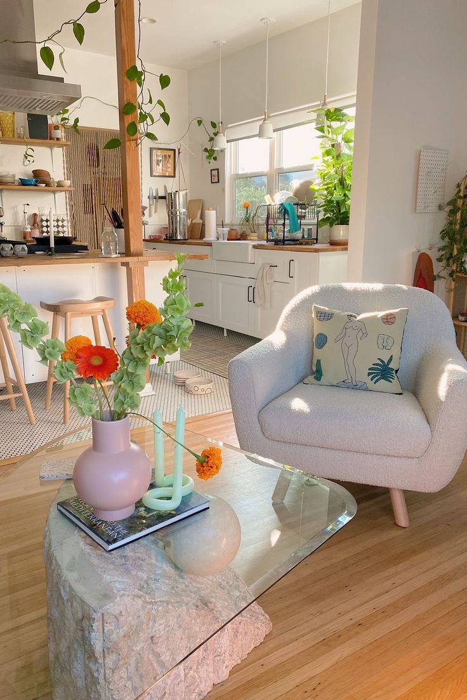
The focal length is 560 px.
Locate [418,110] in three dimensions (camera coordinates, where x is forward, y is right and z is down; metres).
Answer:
(3.69, 1.21, -1.57)

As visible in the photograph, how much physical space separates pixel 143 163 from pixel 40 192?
48.9 inches

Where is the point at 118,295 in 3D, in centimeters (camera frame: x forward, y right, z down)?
(366, -74, -35)

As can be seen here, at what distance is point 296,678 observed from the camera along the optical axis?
1372 millimetres

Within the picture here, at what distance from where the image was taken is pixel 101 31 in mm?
5031

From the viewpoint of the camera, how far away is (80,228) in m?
6.03

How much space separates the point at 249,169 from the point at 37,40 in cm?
236

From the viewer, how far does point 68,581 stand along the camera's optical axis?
1.07 metres

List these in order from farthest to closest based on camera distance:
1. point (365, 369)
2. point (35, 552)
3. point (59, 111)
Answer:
point (59, 111) > point (365, 369) > point (35, 552)

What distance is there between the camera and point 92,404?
44.3 inches

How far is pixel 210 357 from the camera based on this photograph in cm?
448

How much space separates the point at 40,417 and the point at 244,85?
4071 millimetres

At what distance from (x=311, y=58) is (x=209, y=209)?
74.8 inches

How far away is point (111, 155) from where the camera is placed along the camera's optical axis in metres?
6.12

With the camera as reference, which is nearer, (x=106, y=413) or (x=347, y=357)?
(x=106, y=413)

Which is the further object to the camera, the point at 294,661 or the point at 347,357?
the point at 347,357

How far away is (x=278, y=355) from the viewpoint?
220 centimetres

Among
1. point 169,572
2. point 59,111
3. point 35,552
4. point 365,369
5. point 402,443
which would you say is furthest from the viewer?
point 59,111

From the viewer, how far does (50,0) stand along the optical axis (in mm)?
4344

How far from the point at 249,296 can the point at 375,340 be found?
8.64ft

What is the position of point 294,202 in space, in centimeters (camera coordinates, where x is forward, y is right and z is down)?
(461, 50, -121)

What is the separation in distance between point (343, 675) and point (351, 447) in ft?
2.38

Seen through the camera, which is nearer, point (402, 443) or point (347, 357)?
point (402, 443)
